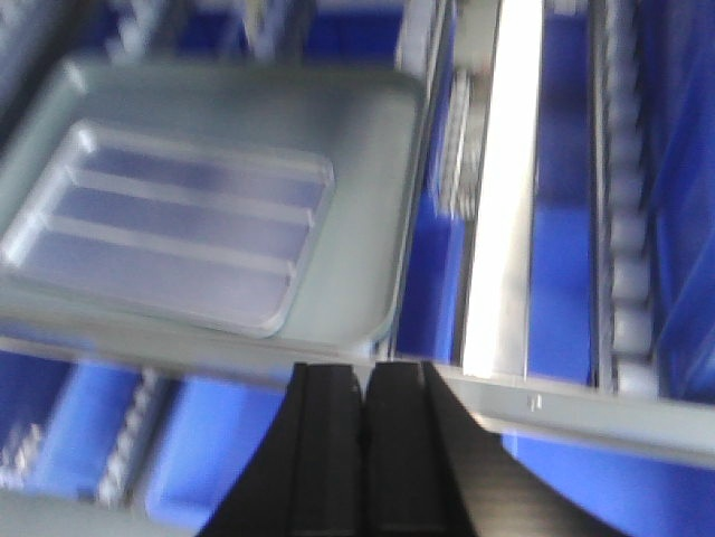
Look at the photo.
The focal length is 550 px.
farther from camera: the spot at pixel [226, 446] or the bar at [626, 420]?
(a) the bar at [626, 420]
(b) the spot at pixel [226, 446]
(b) the spot at pixel [226, 446]
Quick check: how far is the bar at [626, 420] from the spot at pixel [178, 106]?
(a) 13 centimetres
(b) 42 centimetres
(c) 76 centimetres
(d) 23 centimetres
(b) 42 centimetres
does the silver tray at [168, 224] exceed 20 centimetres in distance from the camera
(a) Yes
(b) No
(a) Yes
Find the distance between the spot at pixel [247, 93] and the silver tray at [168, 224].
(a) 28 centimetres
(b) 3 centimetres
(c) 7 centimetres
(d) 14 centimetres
(d) 14 centimetres
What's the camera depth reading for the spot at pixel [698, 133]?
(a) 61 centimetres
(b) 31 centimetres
(b) 31 centimetres
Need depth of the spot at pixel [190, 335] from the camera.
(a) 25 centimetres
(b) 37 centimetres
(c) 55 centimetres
(b) 37 centimetres
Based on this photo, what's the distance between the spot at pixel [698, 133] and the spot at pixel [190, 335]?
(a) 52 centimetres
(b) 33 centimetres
(b) 33 centimetres
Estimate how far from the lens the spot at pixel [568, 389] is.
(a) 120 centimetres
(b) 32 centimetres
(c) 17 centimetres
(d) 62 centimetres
(b) 32 centimetres
